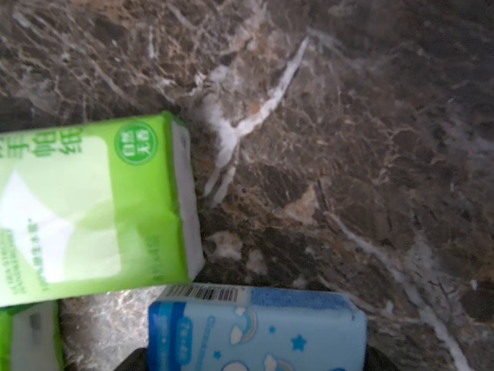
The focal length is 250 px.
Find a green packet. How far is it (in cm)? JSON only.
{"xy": [70, 204], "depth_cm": 7.5}
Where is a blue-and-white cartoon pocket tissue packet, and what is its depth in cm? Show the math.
Position in the image: (257, 353)
Opposite edges: (148, 358), (364, 358)
Span in the image = 364 - 148 = 216 px
Real span ≈ 6.8 cm
Distance from the camera = focal length · real span / span in the image = 250 · 6.8 / 216 = 7.9 cm
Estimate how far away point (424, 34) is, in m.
0.098
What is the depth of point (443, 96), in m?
0.100
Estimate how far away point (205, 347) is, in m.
0.078
